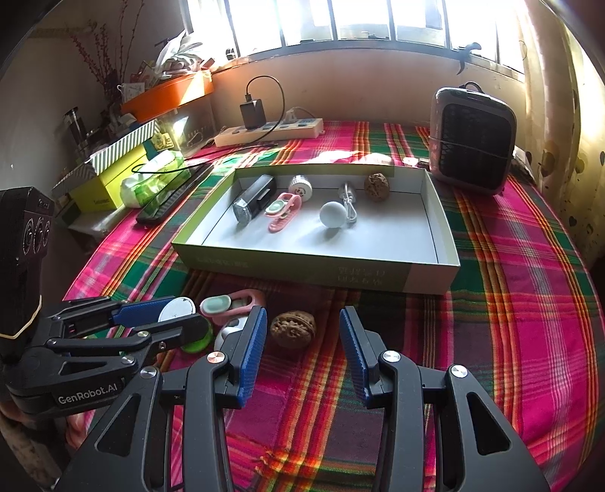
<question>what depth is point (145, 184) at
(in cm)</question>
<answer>33.4 centimetres, roughly.</answer>
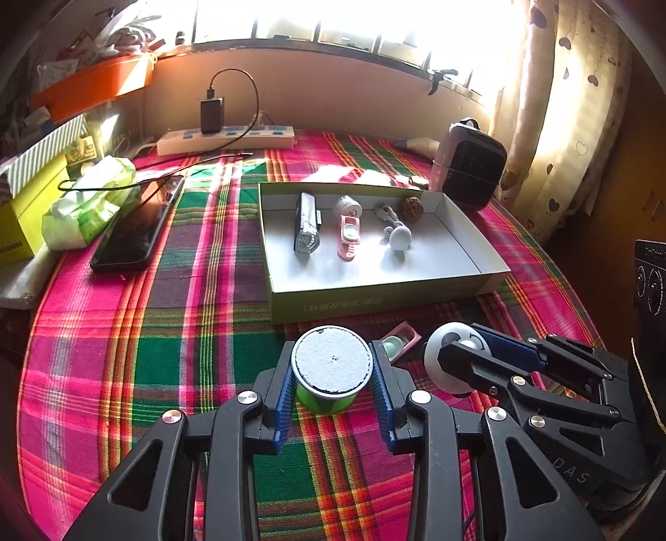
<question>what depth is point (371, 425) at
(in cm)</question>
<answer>14.3 centimetres, roughly.</answer>
